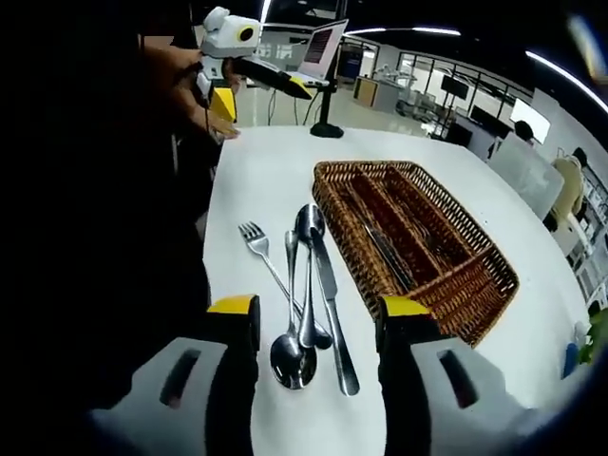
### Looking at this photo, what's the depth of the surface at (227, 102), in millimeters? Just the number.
176

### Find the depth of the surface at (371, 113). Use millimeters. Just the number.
4013

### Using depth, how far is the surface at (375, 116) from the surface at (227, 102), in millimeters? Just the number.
4426

